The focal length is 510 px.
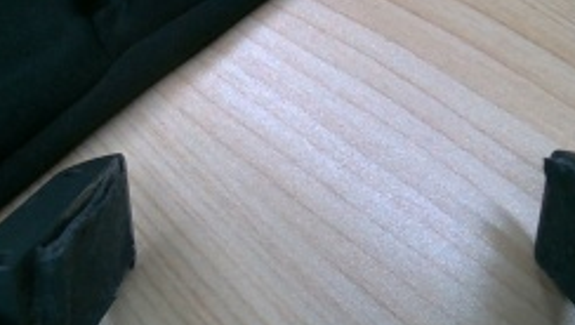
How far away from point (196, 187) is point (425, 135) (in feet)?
0.180

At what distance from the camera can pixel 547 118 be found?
124mm

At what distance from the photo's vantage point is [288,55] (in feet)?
0.430

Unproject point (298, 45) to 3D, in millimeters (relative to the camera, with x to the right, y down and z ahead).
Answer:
(3, -30, 133)

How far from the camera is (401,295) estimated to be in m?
0.105

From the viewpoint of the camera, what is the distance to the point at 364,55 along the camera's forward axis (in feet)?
0.431

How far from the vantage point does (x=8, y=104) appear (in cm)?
11.4

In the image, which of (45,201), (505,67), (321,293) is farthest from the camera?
(505,67)

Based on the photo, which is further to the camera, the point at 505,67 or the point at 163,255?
the point at 505,67

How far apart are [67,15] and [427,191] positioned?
0.314ft

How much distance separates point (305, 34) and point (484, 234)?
0.067m

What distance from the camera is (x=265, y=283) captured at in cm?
10.5

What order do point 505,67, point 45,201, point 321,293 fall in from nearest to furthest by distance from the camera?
1. point 45,201
2. point 321,293
3. point 505,67

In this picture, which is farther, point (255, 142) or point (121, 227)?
point (255, 142)

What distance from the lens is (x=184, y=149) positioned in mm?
119

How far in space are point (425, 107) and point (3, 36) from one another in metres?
0.102

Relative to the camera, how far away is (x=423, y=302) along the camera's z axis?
0.343 ft

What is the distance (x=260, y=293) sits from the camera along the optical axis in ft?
0.343

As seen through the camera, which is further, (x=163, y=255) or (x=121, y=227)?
(x=163, y=255)

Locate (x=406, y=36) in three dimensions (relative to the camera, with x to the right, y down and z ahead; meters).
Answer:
(0.032, -0.034, 0.135)

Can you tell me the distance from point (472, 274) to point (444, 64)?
5.4 centimetres

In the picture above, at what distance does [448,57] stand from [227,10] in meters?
0.059

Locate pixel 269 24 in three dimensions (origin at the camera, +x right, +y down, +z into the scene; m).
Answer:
(-0.005, -0.037, 0.135)
